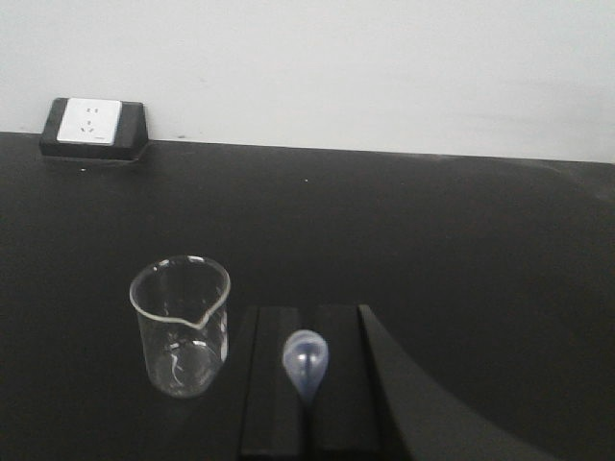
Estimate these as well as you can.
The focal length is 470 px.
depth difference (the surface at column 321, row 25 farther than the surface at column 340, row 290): 22 cm
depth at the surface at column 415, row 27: 75 cm
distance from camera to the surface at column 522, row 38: 76 cm
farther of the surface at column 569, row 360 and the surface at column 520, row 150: The surface at column 520, row 150
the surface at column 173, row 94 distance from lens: 80 cm
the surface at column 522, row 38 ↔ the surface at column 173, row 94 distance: 57 cm
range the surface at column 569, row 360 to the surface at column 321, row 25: 57 cm
